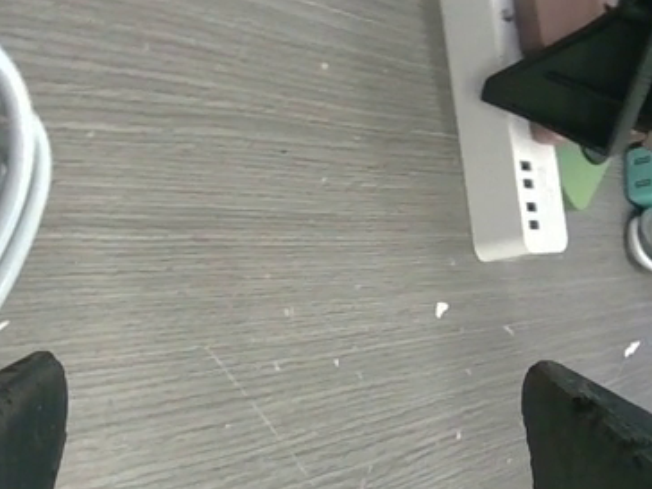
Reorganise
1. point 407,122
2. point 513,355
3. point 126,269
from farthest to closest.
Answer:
1. point 513,355
2. point 407,122
3. point 126,269

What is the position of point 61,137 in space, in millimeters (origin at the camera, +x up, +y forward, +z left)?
(34, 247, 85)

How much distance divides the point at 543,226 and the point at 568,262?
98 mm

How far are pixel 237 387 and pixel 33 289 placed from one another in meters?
0.086

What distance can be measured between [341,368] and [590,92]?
17.5cm

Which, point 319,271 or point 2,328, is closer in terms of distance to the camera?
point 2,328

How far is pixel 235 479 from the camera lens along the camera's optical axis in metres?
0.277

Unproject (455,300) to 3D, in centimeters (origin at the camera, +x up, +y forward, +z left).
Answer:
(-2.9, 39.7, -6.6)

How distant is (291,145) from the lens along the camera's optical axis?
32.5 cm

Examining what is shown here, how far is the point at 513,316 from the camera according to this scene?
437 mm

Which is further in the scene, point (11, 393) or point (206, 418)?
point (206, 418)

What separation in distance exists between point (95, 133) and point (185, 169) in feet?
0.121

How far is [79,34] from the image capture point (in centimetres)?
25.7

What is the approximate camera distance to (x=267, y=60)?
0.322m

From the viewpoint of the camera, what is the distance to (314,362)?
1.033 ft

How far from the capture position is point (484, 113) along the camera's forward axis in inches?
16.21

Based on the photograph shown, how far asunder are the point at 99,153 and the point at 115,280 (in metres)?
0.043

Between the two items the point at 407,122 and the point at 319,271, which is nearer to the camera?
the point at 319,271

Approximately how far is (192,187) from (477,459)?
211 mm

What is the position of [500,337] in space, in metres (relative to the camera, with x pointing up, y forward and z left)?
(-0.051, 0.423, -0.095)

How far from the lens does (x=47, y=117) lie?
0.244 meters

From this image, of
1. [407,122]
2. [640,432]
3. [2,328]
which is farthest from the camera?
[407,122]

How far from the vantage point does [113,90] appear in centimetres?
26.4
